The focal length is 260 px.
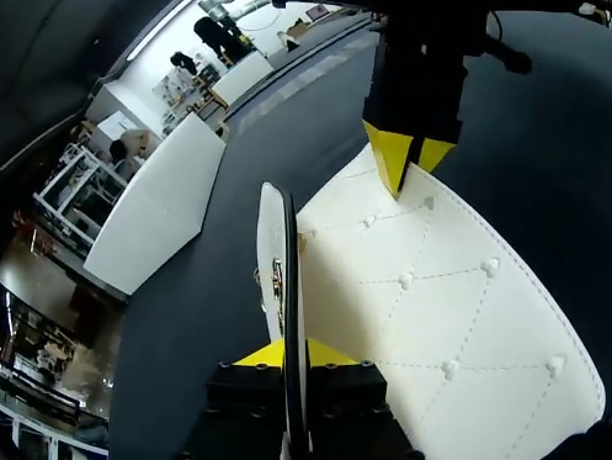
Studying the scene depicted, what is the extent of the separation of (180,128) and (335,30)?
1200mm

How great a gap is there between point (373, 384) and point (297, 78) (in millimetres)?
895

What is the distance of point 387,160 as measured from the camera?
14.1 centimetres

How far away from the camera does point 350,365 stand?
82 millimetres

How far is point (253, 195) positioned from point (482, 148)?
319 millimetres

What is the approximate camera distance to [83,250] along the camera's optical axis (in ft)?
7.670

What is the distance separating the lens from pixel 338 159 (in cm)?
31.6

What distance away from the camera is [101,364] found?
241.6cm

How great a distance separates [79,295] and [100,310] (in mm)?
404

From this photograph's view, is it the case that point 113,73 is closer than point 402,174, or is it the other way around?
point 402,174

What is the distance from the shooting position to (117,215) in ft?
1.246

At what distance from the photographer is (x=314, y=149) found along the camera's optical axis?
1.204 ft

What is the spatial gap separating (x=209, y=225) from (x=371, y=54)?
54.6 cm

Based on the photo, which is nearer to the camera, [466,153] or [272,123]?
[466,153]

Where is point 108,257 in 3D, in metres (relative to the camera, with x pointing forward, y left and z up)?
(0.435, 0.417, -0.051)

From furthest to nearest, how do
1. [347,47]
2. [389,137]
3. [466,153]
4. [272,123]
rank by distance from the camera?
[347,47] → [272,123] → [466,153] → [389,137]

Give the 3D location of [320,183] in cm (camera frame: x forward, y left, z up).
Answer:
(30.6, -1.8, 5.6)

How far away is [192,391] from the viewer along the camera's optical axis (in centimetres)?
22.1

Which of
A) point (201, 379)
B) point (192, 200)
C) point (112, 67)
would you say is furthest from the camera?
point (112, 67)

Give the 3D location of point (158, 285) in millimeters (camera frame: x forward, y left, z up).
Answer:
(437, 285, -104)

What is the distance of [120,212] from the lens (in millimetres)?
378

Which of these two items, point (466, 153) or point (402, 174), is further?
point (466, 153)

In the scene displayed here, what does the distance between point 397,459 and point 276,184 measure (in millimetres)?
357
